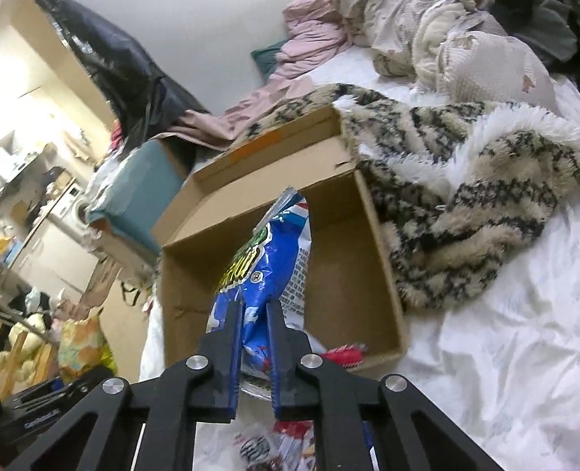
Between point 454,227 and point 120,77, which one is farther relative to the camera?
point 120,77

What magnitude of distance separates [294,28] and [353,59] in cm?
45.9

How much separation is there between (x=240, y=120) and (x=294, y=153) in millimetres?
865

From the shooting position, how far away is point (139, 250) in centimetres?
65.8

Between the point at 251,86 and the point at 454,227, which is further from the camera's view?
the point at 251,86

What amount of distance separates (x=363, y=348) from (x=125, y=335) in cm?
161.7

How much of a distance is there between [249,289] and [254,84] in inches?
65.55

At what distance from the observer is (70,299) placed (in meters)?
1.808

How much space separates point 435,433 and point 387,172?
1.043ft

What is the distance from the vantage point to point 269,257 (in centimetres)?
14.8

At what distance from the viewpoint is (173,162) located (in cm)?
94.7

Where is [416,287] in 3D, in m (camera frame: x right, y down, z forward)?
(0.140, 0.056, 0.275)

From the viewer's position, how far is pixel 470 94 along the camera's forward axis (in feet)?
1.071

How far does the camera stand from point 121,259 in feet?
3.207

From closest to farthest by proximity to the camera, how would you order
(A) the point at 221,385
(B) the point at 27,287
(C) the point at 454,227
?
1. (A) the point at 221,385
2. (C) the point at 454,227
3. (B) the point at 27,287

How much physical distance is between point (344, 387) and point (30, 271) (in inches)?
109.30

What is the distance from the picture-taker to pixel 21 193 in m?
1.972

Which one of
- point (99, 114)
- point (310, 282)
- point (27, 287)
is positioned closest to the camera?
point (310, 282)

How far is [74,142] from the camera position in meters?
2.361

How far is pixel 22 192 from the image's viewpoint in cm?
197.7

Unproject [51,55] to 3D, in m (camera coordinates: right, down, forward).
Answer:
(-1.552, -1.260, 1.013)

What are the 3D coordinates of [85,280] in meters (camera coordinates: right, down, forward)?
(-2.046, 0.456, 2.192)

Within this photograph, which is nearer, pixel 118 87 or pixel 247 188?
pixel 247 188
